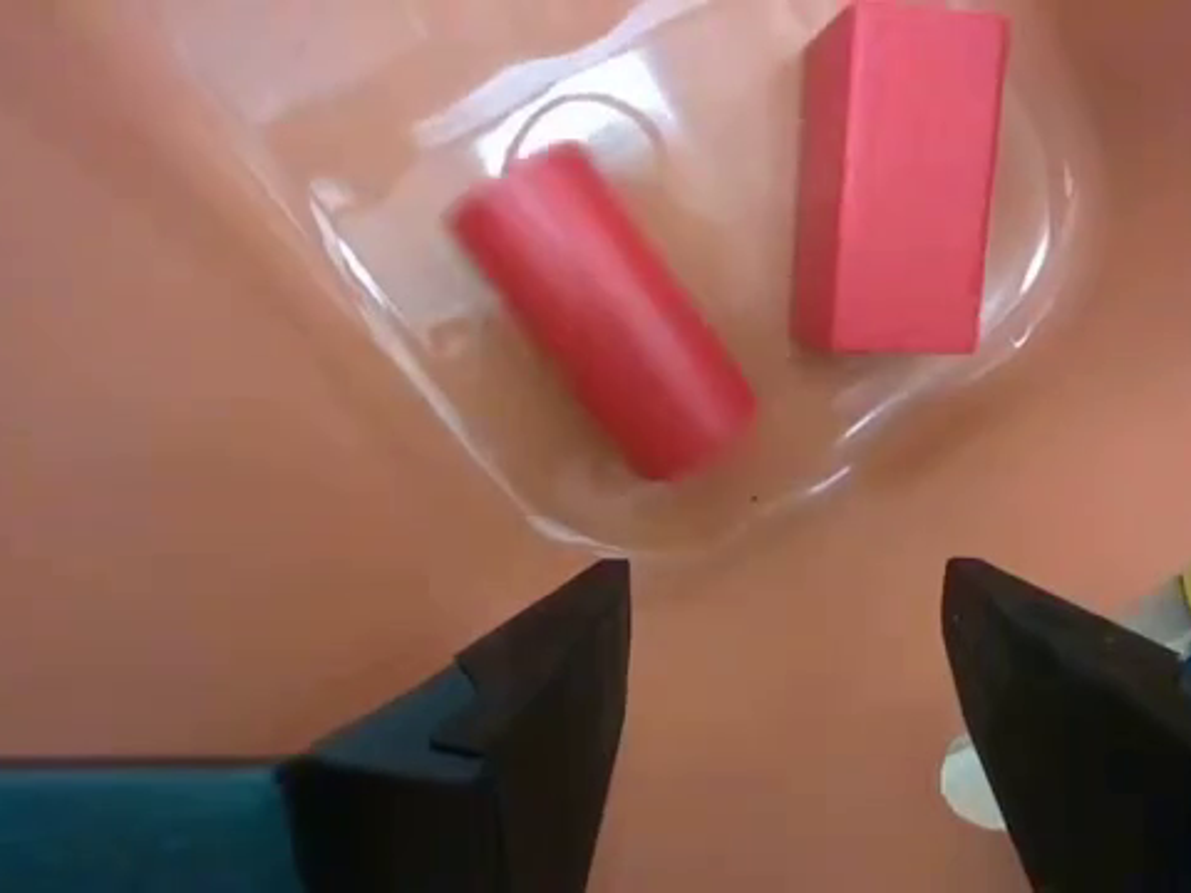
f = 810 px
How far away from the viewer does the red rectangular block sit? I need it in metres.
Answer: 0.145 m
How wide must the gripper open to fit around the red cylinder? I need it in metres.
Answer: 0.027 m
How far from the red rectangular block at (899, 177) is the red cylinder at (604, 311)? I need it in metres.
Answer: 0.059 m
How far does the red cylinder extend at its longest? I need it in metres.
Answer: 0.061 m
